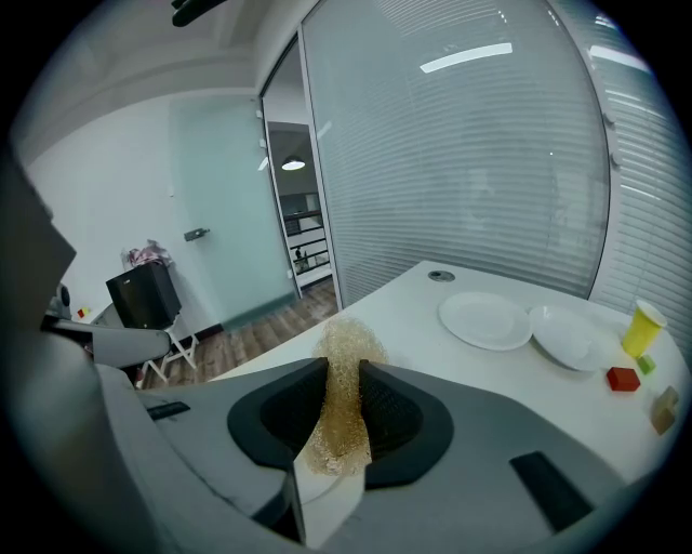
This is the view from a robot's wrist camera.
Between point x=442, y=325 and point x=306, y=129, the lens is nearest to point x=442, y=325.
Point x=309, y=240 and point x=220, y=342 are 165.3cm apart.
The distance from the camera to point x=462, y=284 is 32.4cm.
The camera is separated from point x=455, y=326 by 21.3cm.
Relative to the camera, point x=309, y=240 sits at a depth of 224.9cm.
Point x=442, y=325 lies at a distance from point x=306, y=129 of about 266.5cm.
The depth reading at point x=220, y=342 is 127.2cm.
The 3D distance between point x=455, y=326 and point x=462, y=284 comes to 15.8cm.
